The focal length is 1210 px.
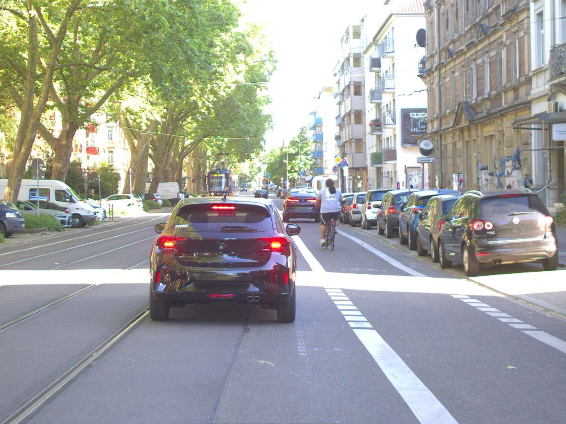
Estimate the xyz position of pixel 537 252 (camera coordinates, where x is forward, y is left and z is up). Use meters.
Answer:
(22.34, -4.68, -0.73)

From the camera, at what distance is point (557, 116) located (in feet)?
127

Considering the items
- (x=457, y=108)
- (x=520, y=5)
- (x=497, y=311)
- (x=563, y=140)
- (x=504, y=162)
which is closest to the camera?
(x=497, y=311)

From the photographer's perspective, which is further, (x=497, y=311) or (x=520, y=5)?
(x=520, y=5)

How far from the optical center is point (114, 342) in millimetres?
12274

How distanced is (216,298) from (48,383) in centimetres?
385

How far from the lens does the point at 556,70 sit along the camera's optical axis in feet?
141

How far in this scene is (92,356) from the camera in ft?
36.1

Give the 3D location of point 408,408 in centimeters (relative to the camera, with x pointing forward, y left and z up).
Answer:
(864, -89, -139)

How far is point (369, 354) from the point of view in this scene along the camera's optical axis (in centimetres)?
1145

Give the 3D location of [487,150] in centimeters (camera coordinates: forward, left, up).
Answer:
(5721, -963, 289)

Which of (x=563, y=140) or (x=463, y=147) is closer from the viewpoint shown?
(x=563, y=140)

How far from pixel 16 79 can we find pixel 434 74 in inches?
1048

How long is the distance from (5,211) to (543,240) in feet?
96.1

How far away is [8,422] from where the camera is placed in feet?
26.3

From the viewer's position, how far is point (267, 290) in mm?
13274

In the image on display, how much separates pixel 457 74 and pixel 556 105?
2374 centimetres

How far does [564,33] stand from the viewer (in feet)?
138

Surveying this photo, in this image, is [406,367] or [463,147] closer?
[406,367]

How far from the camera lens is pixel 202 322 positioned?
44.3 ft

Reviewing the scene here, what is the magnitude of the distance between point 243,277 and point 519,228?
10.2 metres

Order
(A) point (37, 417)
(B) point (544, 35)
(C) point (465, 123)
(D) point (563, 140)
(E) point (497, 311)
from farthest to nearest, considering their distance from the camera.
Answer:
1. (C) point (465, 123)
2. (B) point (544, 35)
3. (D) point (563, 140)
4. (E) point (497, 311)
5. (A) point (37, 417)

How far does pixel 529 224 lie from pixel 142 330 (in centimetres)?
1108
